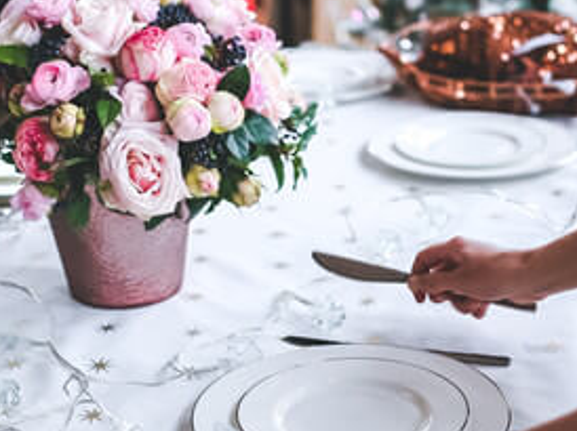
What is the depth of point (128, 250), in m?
1.04
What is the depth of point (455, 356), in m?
0.96
